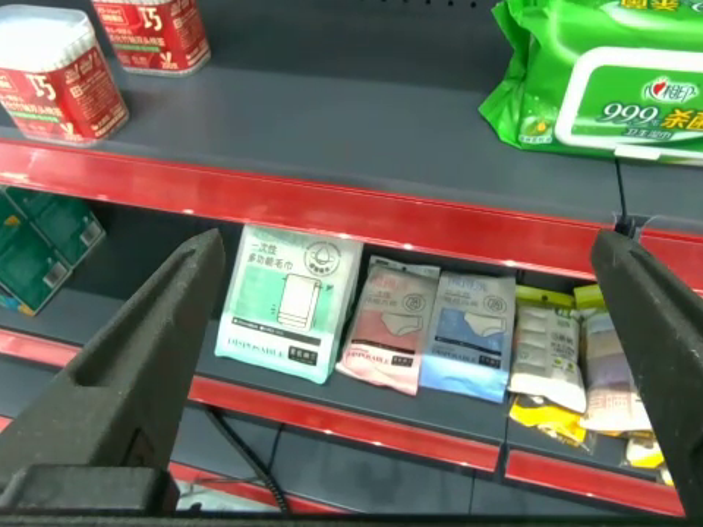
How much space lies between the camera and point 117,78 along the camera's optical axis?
470mm

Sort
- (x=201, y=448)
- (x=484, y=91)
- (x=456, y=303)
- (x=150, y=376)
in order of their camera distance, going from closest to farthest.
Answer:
(x=150, y=376) < (x=484, y=91) < (x=456, y=303) < (x=201, y=448)

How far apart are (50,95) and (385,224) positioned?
10.37 inches

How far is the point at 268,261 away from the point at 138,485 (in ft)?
2.190

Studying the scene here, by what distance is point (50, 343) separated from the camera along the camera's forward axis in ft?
2.580

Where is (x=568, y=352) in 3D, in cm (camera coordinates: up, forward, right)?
(-12.5, 68.1, 30.4)

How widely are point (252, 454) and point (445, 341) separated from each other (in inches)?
21.92

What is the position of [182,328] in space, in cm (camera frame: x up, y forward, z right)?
(-1.3, 10.1, -3.5)

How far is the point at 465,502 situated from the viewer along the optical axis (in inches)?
37.48

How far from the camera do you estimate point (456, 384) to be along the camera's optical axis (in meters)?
0.672

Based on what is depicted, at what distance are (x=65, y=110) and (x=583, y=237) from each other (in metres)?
0.385

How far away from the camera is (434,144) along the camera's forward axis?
14.80 inches

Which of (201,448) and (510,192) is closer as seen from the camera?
(510,192)

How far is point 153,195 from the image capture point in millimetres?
402

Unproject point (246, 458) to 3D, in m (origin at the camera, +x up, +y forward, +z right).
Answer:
(-0.403, 1.015, -0.218)

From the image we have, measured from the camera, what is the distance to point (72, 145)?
1.324ft

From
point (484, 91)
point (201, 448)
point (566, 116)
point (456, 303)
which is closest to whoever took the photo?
point (566, 116)

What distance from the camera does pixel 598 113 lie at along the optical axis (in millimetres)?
322

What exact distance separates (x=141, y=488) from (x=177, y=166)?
0.353 meters

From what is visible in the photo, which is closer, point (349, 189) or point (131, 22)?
point (349, 189)

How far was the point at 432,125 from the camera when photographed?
396mm
